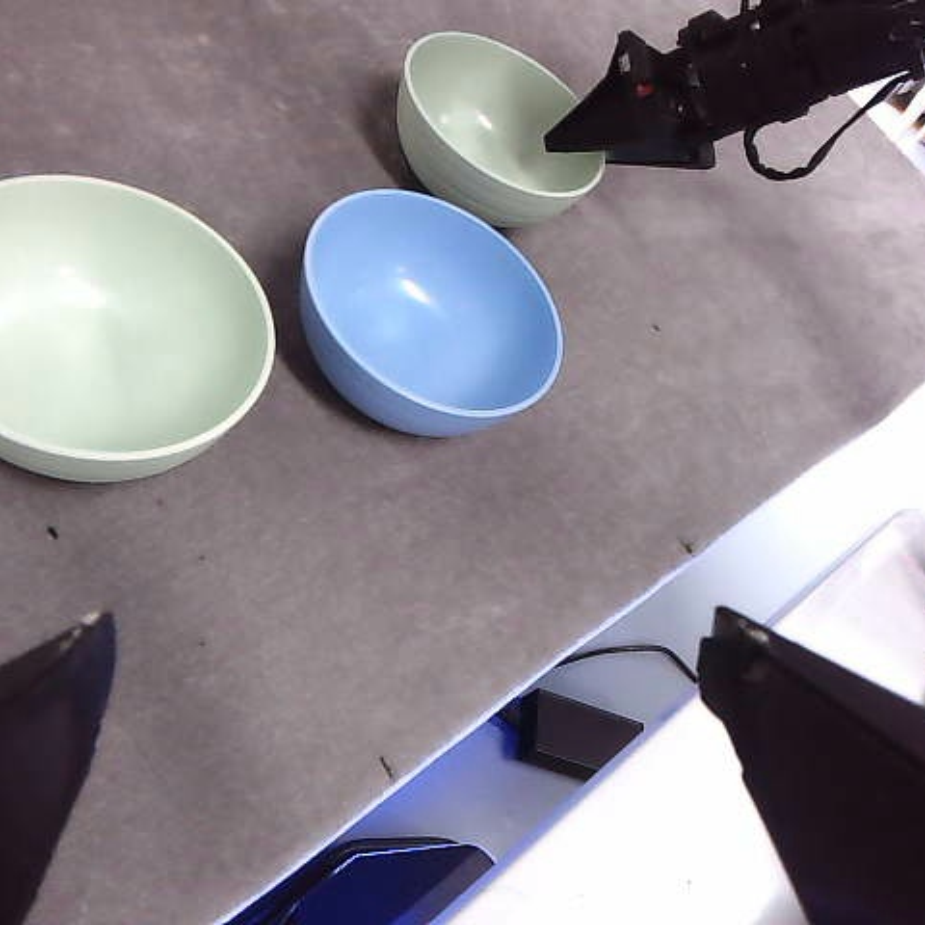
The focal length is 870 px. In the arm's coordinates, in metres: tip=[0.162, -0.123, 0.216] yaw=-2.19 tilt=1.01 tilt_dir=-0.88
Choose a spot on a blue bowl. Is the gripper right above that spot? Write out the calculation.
Blue bowl: at (430, 322)
Spot straight below the gripper: (175, 881)
Gap right in the image ≈ 0.095 m
Gap up in the image ≈ 0.285 m
Image right, in the arm's axes = (cos(yaw), sin(yaw)) = (cos(-2.19), sin(-2.19)) = (-0.580, -0.814)
Image up, in the arm's axes = (-sin(yaw), cos(yaw)) = (0.814, -0.580)
Move = gap right · image right + gap up · image up = 0.095 · (-0.580, -0.814) + 0.285 · (0.814, -0.580) = (0.177, -0.243) m
New position = tip + move = (0.162, -0.123) + (0.177, -0.243) = (0.339, -0.366) m
Length of the move = √(0.177² + (-0.243)²) = 0.301 m
Lined up (within 0.02 m)? 0.301 ≥ 0.02, so no
